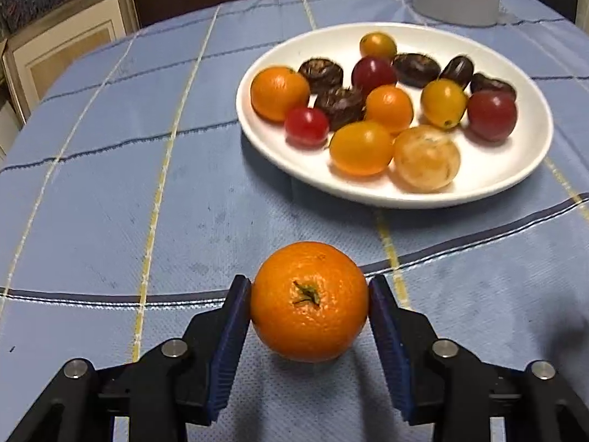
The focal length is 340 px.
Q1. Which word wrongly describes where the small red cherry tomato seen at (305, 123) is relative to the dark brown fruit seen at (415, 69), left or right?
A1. right

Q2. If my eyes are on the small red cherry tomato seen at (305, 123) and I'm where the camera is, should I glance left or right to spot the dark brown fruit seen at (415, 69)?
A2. right

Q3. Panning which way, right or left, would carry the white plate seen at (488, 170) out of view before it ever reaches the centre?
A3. left

